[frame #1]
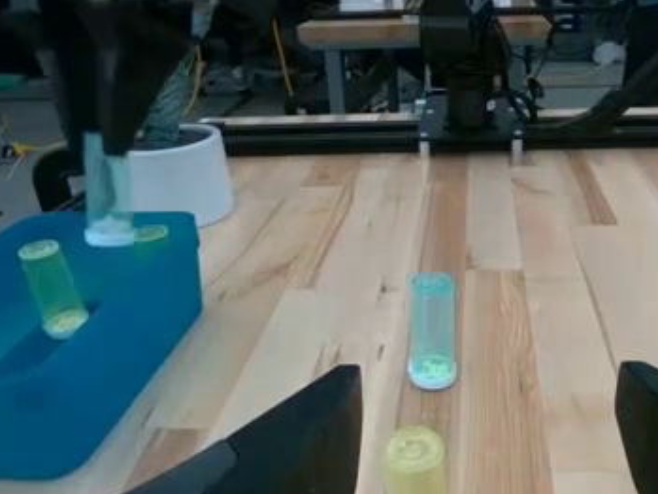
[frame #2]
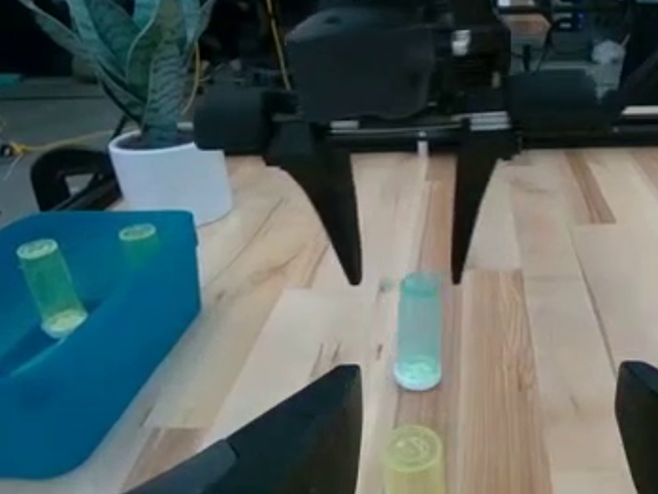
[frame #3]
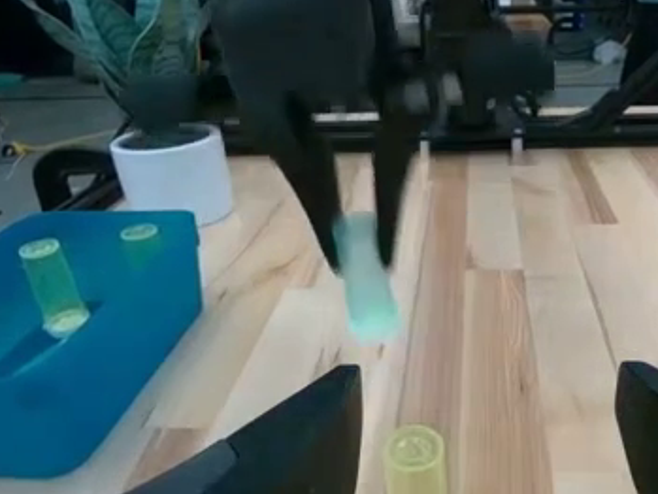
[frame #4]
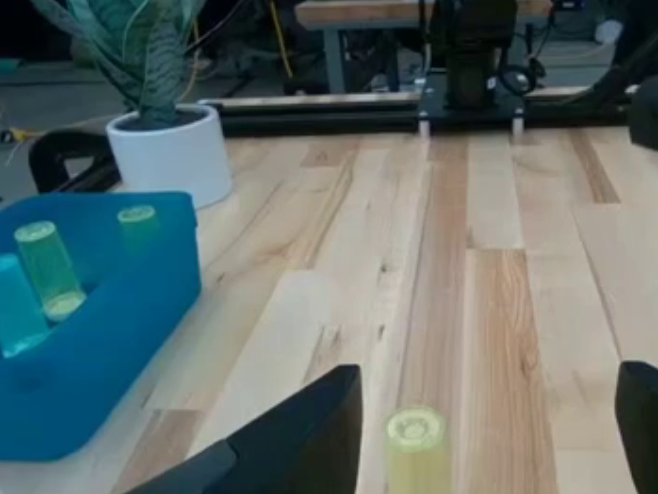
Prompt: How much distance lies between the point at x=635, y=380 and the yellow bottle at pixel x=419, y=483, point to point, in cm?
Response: 14.5

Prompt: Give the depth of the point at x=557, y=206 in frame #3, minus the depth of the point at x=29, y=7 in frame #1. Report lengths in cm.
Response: 19.9

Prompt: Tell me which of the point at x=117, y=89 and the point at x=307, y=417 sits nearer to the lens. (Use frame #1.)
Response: point at x=307, y=417

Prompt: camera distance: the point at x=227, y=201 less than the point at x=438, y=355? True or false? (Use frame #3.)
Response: False.

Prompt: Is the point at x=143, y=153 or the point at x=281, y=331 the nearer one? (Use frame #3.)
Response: point at x=281, y=331

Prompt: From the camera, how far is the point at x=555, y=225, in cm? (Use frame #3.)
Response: 51.6

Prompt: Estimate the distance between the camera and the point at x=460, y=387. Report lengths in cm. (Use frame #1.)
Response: 33.9

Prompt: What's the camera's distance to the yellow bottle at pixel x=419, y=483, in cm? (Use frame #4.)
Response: 21.7

